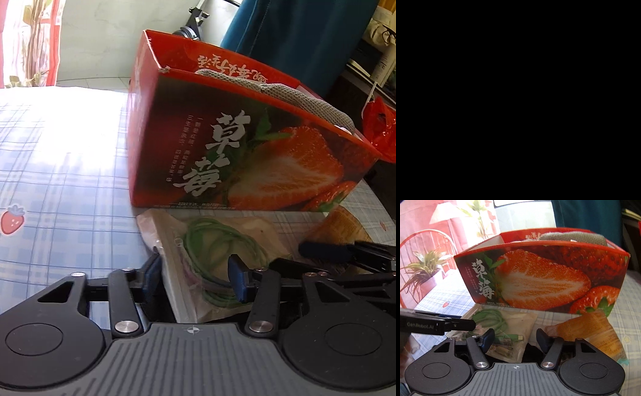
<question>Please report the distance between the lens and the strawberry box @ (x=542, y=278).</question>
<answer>The camera's distance to the strawberry box @ (x=542, y=278) comes out to 15.9 cm.</answer>
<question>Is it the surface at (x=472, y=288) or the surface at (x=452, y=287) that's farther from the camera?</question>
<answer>Between the surface at (x=472, y=288) and the surface at (x=452, y=287), the more distant from the lens is the surface at (x=452, y=287).</answer>
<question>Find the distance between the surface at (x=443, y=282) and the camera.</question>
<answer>In this image, the depth of the surface at (x=443, y=282) is roughly 44.8 cm.</answer>
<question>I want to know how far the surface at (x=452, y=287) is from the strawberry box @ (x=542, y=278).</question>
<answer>The straight-line distance between the surface at (x=452, y=287) and the strawberry box @ (x=542, y=278) is 35.3 cm.</answer>
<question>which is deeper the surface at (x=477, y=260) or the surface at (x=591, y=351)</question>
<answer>As for the surface at (x=477, y=260) and the surface at (x=591, y=351), the farther away is the surface at (x=477, y=260).</answer>
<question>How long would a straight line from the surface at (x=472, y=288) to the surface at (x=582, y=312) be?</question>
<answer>A straight line from the surface at (x=472, y=288) to the surface at (x=582, y=312) would be 22.8 cm long.</answer>
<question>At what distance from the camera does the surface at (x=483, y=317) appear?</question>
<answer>The photo places the surface at (x=483, y=317) at a depth of 21.6 cm.</answer>
